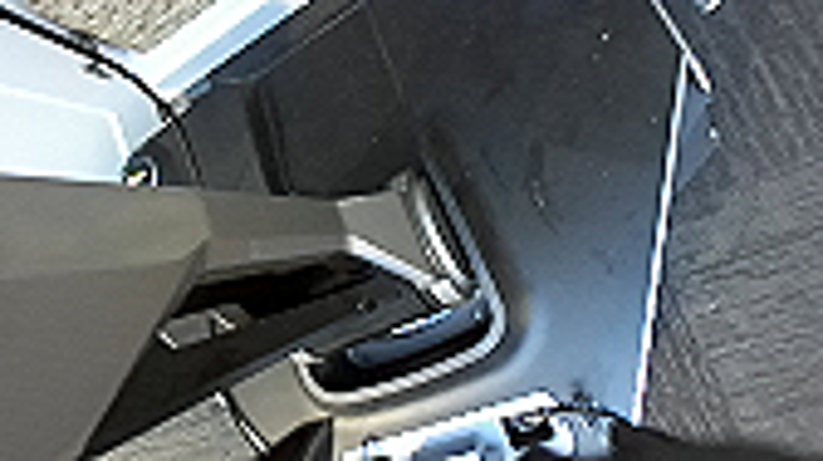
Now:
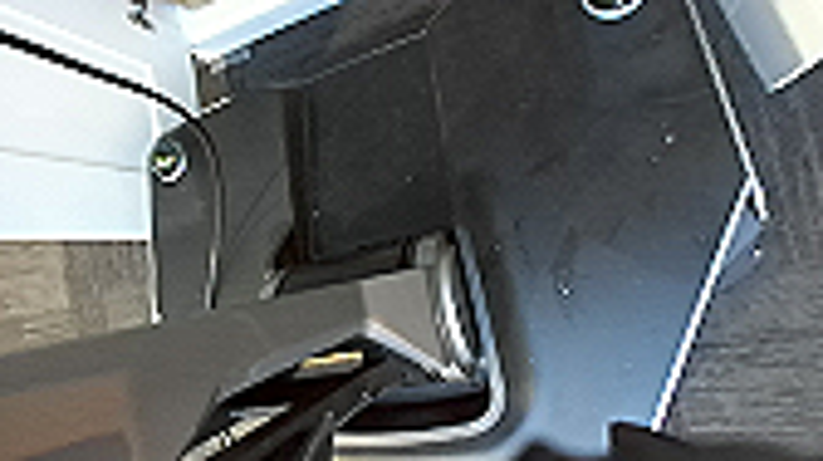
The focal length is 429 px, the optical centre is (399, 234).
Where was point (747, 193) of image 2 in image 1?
[685, 66]
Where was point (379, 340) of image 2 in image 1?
[366, 257]
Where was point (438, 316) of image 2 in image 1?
[423, 238]
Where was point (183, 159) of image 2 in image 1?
[154, 170]
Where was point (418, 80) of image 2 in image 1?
[365, 47]
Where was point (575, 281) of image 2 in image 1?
[548, 190]
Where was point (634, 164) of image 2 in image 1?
[578, 68]
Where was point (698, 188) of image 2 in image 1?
[641, 75]
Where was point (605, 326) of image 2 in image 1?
[584, 224]
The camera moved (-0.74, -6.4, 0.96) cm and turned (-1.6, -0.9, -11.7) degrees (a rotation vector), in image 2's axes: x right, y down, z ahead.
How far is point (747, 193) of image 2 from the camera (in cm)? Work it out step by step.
Match in image 1: (685, 66)
Lens distortion: small
Corrected for the turn = (685, 66) rotated by (1.6, 0.9, 11.7) degrees = (728, 114)
Parallax in y = 114 − 193 = -79 px
Pixels from centre = 114 − 234 = -120 px
Depth = (focal length × move down − pixels from centre × move ahead) ÷ parallax = (429 × (-6.4) − (-120) × 0.96) ÷ (-79) = (-2745.6 − (-115.2)) ÷ (-79) = -2630.4 ÷ (-79) = 33.3 cm
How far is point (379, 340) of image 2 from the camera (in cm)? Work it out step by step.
Match in image 1: (366, 257)
Lens distortion: small
Corrected for the turn = (366, 257) rotated by (1.6, 0.9, 11.7) degrees = (370, 239)
Parallax in y = 239 − 340 = -101 px
Pixels from centre = 239 − 234 = 5 px
Depth = (focal length × move down − pixels from centre × move ahead) ÷ parallax = (429 × (-6.4) − 5 × 0.96) ÷ (-101) = (-2745.6 − 4.8) ÷ (-101) = -2750.4 ÷ (-101) = 27.2 cm
